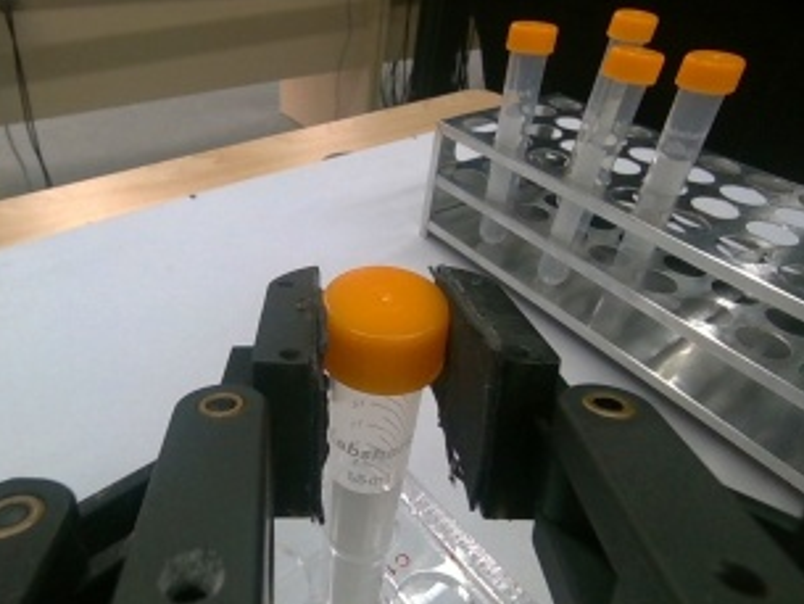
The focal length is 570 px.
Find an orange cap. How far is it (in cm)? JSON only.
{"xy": [386, 304], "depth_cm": 8.2}
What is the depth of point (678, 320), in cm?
22.9
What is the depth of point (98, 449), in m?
0.224
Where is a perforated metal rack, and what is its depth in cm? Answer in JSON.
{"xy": [739, 323], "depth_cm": 22.4}
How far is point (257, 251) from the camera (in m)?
0.337
